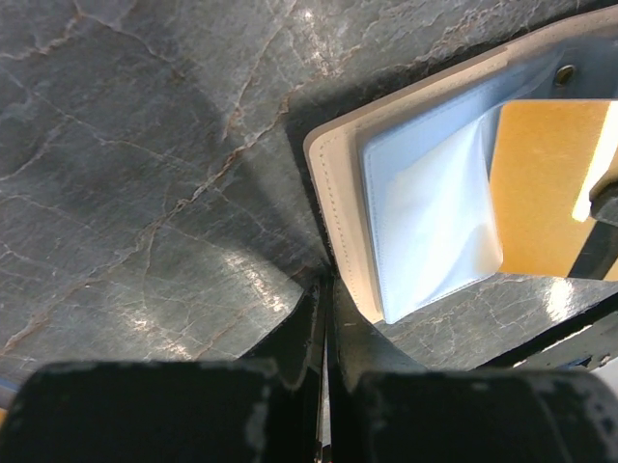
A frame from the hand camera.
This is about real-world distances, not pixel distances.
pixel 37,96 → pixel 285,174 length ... 0.056 m
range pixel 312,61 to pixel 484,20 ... 0.045 m
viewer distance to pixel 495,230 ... 0.145 m
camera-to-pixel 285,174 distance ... 0.113 m
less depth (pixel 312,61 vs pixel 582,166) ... pixel 312,61
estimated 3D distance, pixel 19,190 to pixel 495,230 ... 0.139 m
